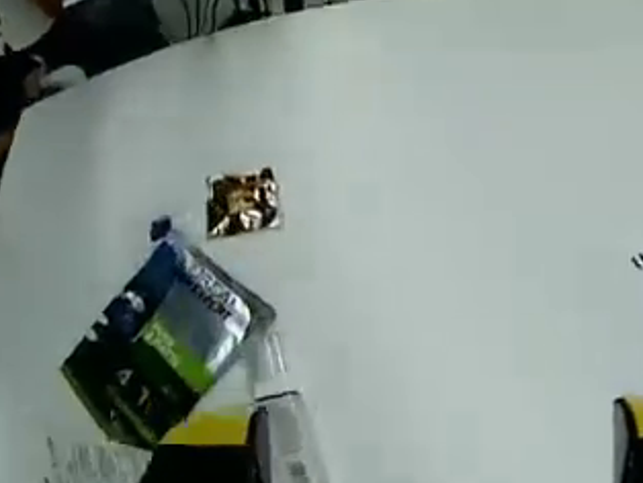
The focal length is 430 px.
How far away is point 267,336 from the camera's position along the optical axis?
293mm

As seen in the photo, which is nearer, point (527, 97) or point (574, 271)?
point (574, 271)

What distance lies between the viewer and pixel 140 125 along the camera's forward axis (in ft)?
1.42

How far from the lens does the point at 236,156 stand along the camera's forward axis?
1.275 feet

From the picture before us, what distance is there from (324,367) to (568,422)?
16.5cm

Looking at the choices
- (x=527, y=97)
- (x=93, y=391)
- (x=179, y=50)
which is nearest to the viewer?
(x=93, y=391)

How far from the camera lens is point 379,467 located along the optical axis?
237 mm

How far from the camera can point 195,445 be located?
9.6 cm

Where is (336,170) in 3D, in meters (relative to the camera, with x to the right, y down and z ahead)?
(0.012, -0.060, 0.366)

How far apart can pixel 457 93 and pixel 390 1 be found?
8.81 inches

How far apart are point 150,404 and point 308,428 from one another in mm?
114

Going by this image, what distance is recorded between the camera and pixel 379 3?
525 millimetres

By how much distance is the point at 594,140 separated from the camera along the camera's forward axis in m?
0.35

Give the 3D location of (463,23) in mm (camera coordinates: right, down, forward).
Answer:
(171, -284, 483)

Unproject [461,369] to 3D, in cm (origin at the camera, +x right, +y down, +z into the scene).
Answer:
(8.8, 8.5, 26.3)

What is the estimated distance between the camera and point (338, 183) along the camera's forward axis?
35.8 centimetres

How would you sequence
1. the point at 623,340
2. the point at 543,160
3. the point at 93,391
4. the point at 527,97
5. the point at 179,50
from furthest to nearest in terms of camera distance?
1. the point at 179,50
2. the point at 527,97
3. the point at 543,160
4. the point at 93,391
5. the point at 623,340

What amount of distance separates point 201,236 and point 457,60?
331 millimetres

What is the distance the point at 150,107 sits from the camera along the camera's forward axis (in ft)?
1.47

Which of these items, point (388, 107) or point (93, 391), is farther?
point (388, 107)

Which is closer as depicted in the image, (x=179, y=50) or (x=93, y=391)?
(x=93, y=391)

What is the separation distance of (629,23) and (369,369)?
2.127 ft

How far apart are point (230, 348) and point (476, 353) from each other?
167 millimetres
